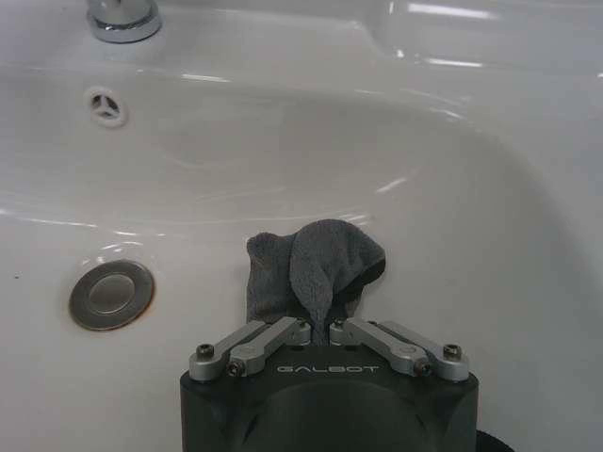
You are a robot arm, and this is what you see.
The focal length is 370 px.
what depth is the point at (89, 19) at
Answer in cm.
25.4 cm.
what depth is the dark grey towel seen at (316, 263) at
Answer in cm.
18.9 cm.
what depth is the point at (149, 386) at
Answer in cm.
23.4 cm.
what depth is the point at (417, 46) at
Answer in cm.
25.3 cm.
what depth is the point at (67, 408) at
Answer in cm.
22.6 cm.
